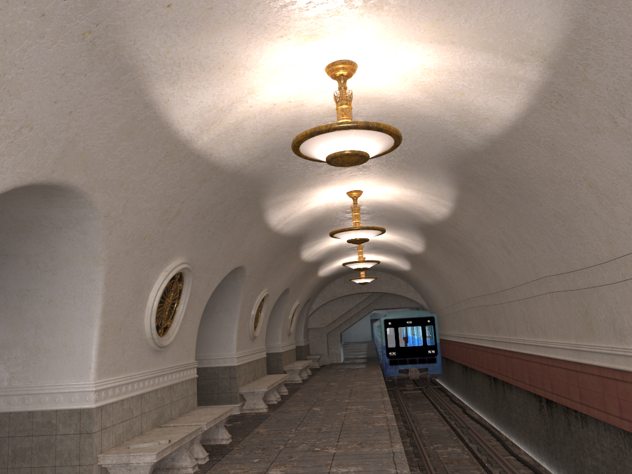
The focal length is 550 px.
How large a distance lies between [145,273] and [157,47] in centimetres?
317

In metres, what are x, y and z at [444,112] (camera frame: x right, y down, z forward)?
(1.38, -1.34, 5.88)

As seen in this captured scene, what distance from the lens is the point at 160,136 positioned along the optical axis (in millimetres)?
4932

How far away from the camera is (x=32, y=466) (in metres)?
5.44

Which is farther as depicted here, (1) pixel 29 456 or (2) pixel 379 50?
(1) pixel 29 456

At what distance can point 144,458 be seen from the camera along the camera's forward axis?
5419mm

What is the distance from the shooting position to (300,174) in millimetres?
8085

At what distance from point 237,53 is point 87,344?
10.8 ft

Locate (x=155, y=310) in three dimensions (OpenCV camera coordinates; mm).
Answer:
(-1975, 906, 6724)

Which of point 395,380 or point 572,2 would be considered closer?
point 572,2

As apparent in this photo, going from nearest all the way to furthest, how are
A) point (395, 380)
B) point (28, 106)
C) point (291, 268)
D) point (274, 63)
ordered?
point (28, 106) → point (274, 63) → point (291, 268) → point (395, 380)

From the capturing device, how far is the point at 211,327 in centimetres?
1152

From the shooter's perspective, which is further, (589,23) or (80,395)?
(80,395)

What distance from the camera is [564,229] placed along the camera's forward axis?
6.52 meters

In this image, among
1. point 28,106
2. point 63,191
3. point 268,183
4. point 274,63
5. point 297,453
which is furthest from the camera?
point 268,183

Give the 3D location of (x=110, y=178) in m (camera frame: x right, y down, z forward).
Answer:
(-1.79, -0.51, 4.77)

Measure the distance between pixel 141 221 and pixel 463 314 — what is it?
11.8 meters

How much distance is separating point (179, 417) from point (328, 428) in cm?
254

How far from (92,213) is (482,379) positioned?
39.9 feet

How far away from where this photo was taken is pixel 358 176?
8.87 metres

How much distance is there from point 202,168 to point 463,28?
3.11 meters

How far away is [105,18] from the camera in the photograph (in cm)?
340

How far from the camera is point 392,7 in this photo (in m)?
4.16
